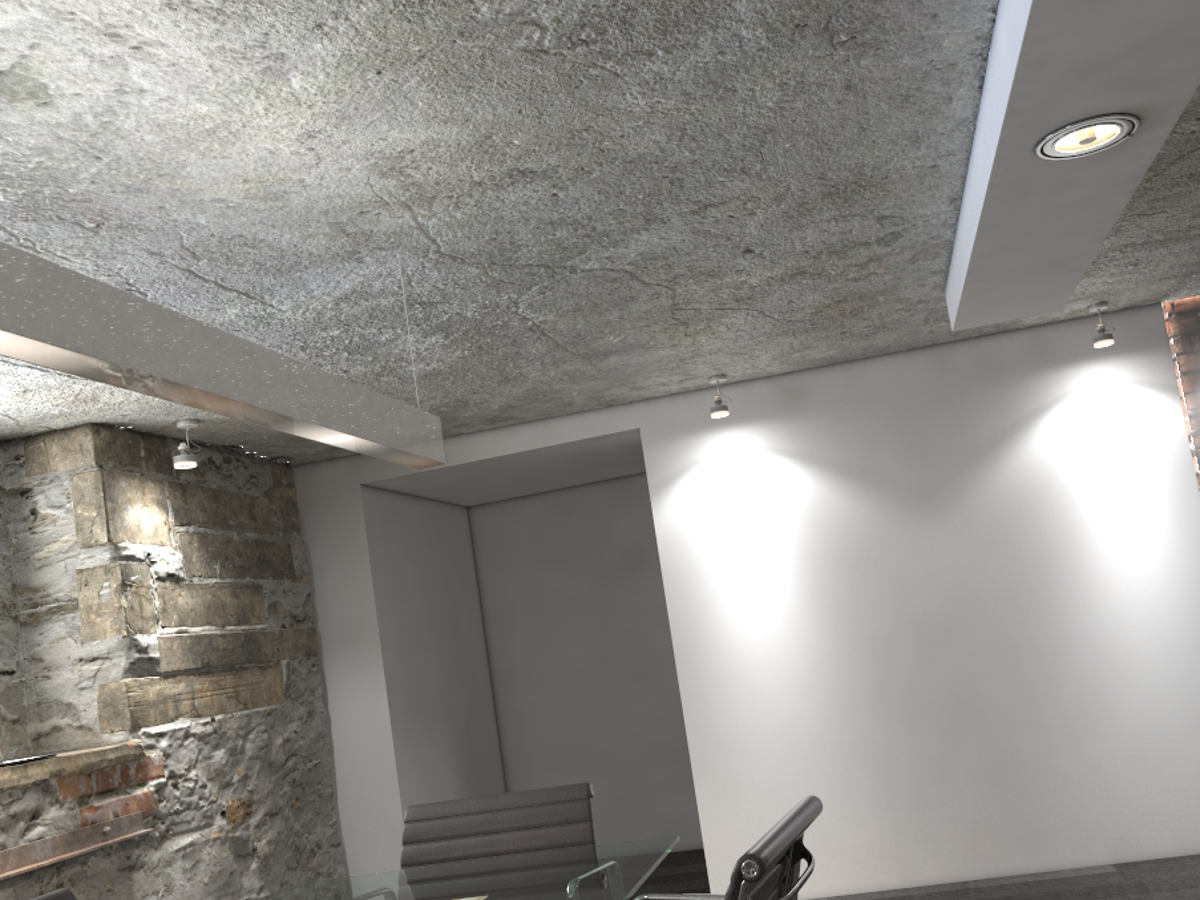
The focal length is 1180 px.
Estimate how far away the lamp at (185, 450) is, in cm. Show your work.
Opposite edges: (186, 418), (185, 470)
True size ≈ 18.3 cm
Size in pixels = √((186 − 185)² + (470 − 418)²) = 52 px
Depth = focal length × true size ÷ size in pixels = 1180 × 18.3 ÷ 52 = 415.3 cm
